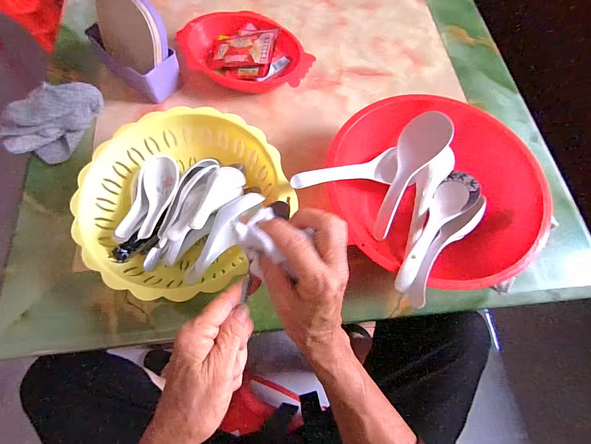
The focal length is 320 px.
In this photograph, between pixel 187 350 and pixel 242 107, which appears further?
pixel 242 107

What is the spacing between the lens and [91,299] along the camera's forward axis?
0.38 meters

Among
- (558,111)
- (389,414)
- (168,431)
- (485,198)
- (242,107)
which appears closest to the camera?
(168,431)

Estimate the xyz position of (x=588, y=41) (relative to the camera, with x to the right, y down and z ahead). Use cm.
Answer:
(70.5, -43.7, 80.9)

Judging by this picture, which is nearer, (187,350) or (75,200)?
(187,350)

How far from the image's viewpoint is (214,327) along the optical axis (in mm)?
245

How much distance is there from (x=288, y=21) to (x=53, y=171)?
46.8cm

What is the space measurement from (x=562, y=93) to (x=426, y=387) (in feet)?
2.83

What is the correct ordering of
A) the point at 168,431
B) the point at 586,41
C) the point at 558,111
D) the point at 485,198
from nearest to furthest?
the point at 168,431 < the point at 485,198 < the point at 586,41 < the point at 558,111

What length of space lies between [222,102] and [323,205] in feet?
0.87

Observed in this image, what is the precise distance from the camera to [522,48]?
998 mm

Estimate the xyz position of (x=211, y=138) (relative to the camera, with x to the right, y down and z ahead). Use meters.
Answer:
(-0.121, -0.118, 0.440)

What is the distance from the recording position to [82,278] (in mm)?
390

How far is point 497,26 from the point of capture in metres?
1.07

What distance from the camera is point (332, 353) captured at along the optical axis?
27.3 centimetres

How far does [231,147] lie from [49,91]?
0.26 m

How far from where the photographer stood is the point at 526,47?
0.99 meters

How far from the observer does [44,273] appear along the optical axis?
1.289 feet

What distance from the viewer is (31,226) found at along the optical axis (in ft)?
1.36

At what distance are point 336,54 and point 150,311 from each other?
50.3 cm

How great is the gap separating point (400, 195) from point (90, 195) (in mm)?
386

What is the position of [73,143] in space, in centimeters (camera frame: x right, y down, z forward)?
(-33.6, -11.8, 45.3)

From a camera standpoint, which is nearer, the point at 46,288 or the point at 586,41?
the point at 46,288
